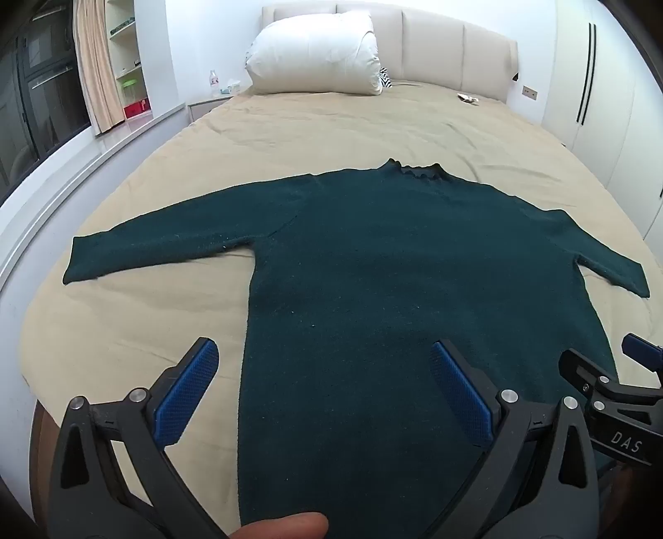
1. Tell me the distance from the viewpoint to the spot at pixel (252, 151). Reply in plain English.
Depth: 21.2 in.
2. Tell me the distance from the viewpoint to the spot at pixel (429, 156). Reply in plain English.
The depth is 20.8 in.
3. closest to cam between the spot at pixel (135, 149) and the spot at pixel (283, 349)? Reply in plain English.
It looks like the spot at pixel (283, 349) is nearer.
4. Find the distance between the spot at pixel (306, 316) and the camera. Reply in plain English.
Approximately 10.3 in.
